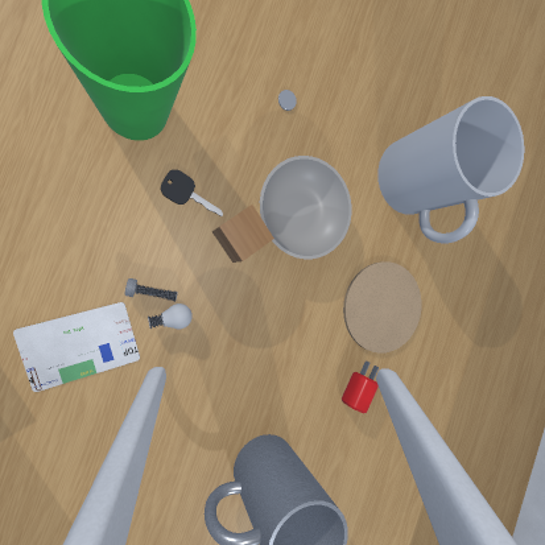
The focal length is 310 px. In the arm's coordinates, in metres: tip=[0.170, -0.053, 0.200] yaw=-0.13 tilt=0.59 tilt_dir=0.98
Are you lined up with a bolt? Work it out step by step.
Bolt: at (148, 290)
Going straight down, the gripper lands at: (201, 312)
Offset right in the image: about -0.046 m
Offset up in the image: about 0.021 m
Image right, in the arm's axes = (cos(yaw), sin(yaw)) = (cos(-0.13), sin(-0.13)) = (0.992, -0.130)
Image up, in the arm's axes = (-sin(yaw), cos(yaw)) = (0.130, 0.992)
Move = offset right * image right + offset up * image up = -0.046 * (0.992, -0.130) + 0.021 * (0.130, 0.992) = (-0.043, 0.027) m
Goal = tip + move = (0.170, -0.053) + (-0.043, 0.027) = (0.127, -0.026) m
Length of the move = sqrt((-0.043)^2 + 0.027^2) = 0.051 m
Lined up (within 0.02 m)? 0.051 >= 0.02, so no
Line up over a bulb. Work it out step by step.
Bulb: at (173, 317)
Going straight down, the gripper lands at: (201, 312)
Offset right in the image: about -0.026 m
Offset up in the image: about 0.000 m
Image right, in the arm's axes = (cos(yaw), sin(yaw)) = (cos(-0.13), sin(-0.13)) = (0.992, -0.130)
Image up, in the arm's axes = (-sin(yaw), cos(yaw)) = (0.130, 0.992)
Move = offset right * image right + offset up * image up = -0.026 * (0.992, -0.130) + 0.000 * (0.130, 0.992) = (-0.026, 0.003) m
Goal = tip + move = (0.170, -0.053) + (-0.026, 0.003) = (0.144, -0.050) m
Length of the move = sqrt((-0.026)^2 + 0.003^2) = 0.026 m
Lined up already (within 0.02 m)? 0.026 >= 0.02, so no
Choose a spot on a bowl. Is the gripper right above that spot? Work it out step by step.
Bowl: at (305, 206)
Going straight down, the gripper lands at: (201, 312)
Offset right in the image: about 0.104 m
Offset up in the image: about 0.105 m
Image right, in the arm's axes = (cos(yaw), sin(yaw)) = (cos(-0.13), sin(-0.13)) = (0.992, -0.130)
Image up, in the arm's axes = (-sin(yaw), cos(yaw)) = (0.130, 0.992)
Move = offset right * image right + offset up * image up = 0.104 * (0.992, -0.130) + 0.105 * (0.130, 0.992) = (0.117, 0.091) m
Goal = tip + move = (0.170, -0.053) + (0.117, 0.091) = (0.287, 0.038) m
Length of the move = sqrt(0.117^2 + 0.091^2) = 0.148 m
Lined up (within 0.02 m)? 0.148 >= 0.02, so no
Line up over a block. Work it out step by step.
Block: at (243, 235)
Going straight down, the gripper lands at: (201, 312)
Offset right in the image: about 0.030 m
Offset up in the image: about 0.070 m
Image right, in the arm's axes = (cos(yaw), sin(yaw)) = (cos(-0.13), sin(-0.13)) = (0.992, -0.130)
Image up, in the arm's axes = (-sin(yaw), cos(yaw)) = (0.130, 0.992)
Move = offset right * image right + offset up * image up = 0.030 * (0.992, -0.130) + 0.070 * (0.130, 0.992) = (0.039, 0.066) m
Goal = tip + move = (0.170, -0.053) + (0.039, 0.066) = (0.209, 0.013) m
Length of the move = sqrt(0.039^2 + 0.066^2) = 0.077 m
Lined up already (within 0.02 m)? 0.077 >= 0.02, so no
